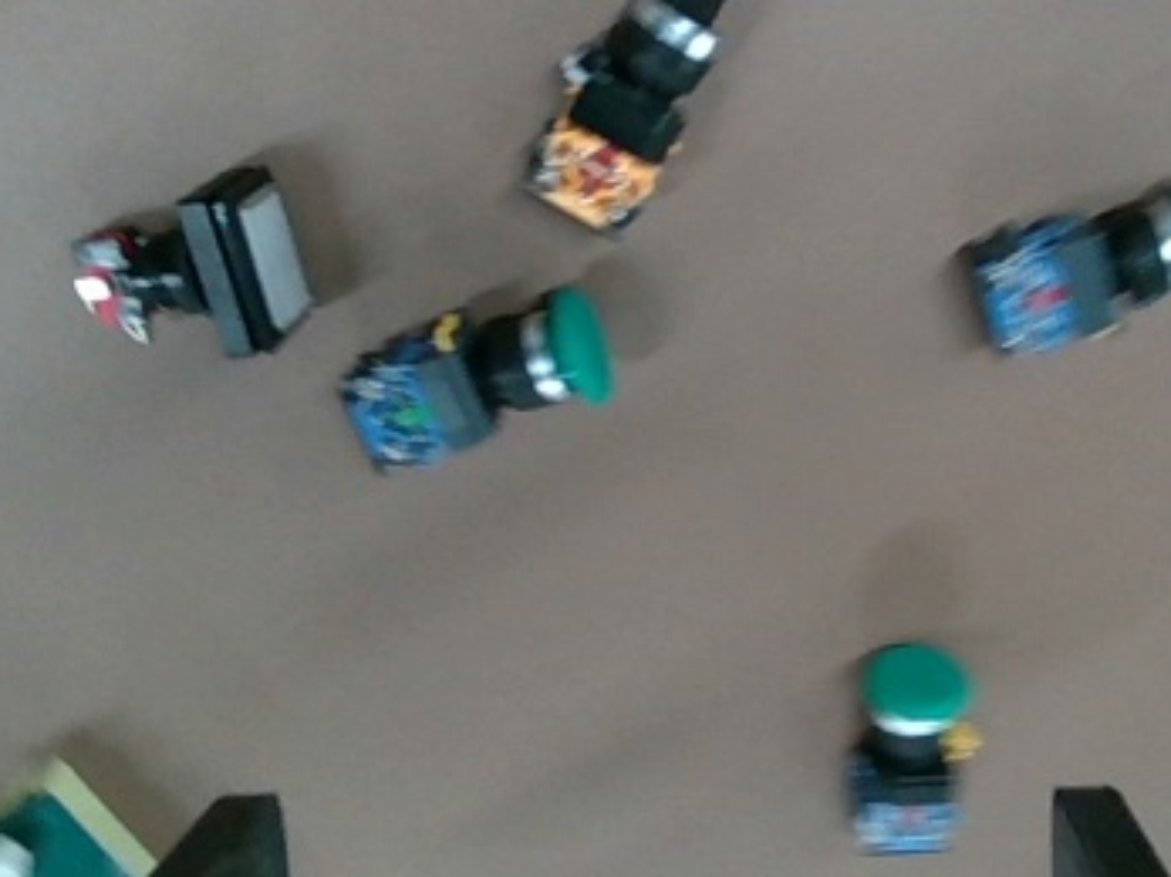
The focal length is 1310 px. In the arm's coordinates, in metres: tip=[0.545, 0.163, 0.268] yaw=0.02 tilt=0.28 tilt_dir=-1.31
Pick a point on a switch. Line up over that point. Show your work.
Switch: at (8, 865)
Spot straight below the gripper: (655, 210)
Offset right in the image ≈ -0.223 m
Offset up in the image ≈ -0.204 m
Image right, in the arm's axes = (cos(yaw), sin(yaw)) = (cos(0.02), sin(0.02)) = (1.000, 0.020)
Image up, in the arm's axes = (-sin(yaw), cos(yaw)) = (-0.020, 1.000)
Move = offset right × image right + offset up × image up = -0.223 × (1.000, 0.020) + (-0.204) × (-0.020, 1.000) = (-0.219, -0.208) m
Goal = tip + move = (0.545, 0.163) + (-0.219, -0.208) = (0.326, -0.045) m
Length of the move = √((-0.219)² + (-0.208)²) = 0.302 m
Lined up to begin with (within 0.02 m)? 0.302 ≥ 0.02, so no
